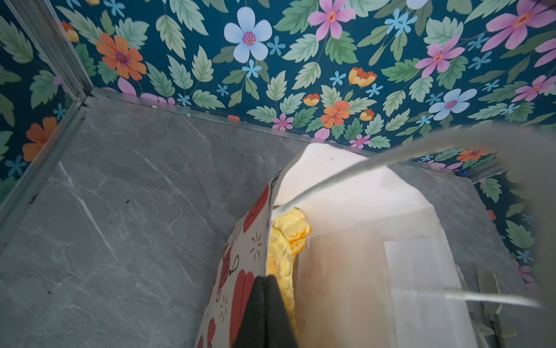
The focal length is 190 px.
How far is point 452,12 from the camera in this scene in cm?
32.5

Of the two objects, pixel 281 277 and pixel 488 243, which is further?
pixel 488 243

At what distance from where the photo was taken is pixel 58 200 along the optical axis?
31.9 cm

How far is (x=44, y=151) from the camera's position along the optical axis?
1.256 ft

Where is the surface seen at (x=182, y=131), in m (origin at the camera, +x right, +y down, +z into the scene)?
(-0.192, -0.095, 0.441)

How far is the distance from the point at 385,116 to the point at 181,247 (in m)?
0.551

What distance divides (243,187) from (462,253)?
59.0 cm

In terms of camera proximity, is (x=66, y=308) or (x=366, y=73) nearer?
(x=66, y=308)

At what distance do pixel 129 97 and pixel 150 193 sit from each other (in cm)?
25.5

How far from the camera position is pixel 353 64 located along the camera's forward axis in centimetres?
40.0

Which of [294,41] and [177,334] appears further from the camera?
[294,41]

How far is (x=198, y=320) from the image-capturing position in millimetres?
298

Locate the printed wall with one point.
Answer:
(240, 241)

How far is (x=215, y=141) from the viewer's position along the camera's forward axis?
45.3cm

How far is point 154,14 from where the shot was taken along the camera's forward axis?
1.097 ft

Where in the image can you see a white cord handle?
(346, 175)

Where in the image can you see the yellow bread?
(284, 250)

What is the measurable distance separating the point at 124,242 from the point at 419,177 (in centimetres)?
75.8

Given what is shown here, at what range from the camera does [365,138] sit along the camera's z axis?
0.572 m

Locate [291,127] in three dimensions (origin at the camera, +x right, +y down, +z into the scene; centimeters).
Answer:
(6.7, -12.7, 54.3)
